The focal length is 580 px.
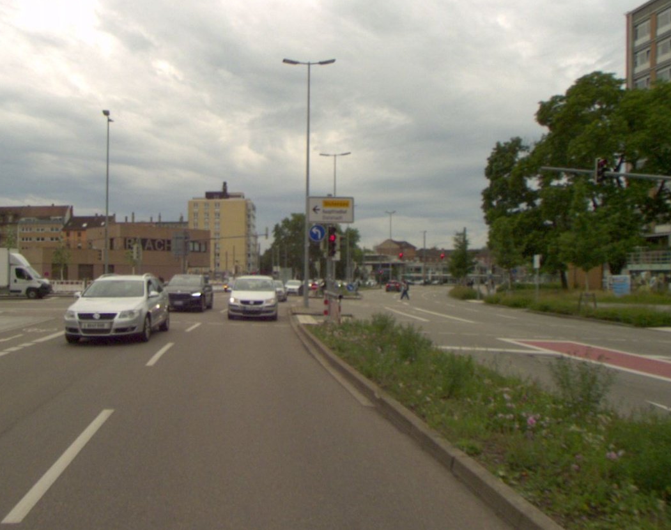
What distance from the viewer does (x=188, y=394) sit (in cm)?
763

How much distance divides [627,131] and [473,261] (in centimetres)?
1694

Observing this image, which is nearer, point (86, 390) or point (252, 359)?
point (86, 390)

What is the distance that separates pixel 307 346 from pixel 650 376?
6460mm

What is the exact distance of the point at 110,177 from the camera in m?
37.5

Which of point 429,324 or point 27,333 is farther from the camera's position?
point 429,324

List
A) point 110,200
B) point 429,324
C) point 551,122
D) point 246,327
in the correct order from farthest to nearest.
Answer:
point 551,122 → point 110,200 → point 429,324 → point 246,327

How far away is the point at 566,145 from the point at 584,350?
1819 inches

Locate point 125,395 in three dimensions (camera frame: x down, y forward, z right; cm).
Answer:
(177, 744, -290)

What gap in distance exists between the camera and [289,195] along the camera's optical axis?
68.5 ft

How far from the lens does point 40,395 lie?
7278 mm

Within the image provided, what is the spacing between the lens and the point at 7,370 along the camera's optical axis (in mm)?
9053

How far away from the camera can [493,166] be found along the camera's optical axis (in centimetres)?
6460

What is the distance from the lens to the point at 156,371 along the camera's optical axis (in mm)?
9263

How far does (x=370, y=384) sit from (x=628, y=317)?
22117 millimetres

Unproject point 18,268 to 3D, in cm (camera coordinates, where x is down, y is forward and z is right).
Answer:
(22, 3328, -2001)

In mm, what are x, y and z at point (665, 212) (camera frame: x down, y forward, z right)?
(-4807, 61479, 29373)

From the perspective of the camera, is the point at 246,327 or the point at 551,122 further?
the point at 551,122

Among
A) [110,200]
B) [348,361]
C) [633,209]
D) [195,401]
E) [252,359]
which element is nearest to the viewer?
[195,401]

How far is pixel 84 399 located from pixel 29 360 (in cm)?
375

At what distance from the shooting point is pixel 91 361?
10.0 m

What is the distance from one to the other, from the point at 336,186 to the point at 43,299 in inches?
1037

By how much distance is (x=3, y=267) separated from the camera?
32652 millimetres
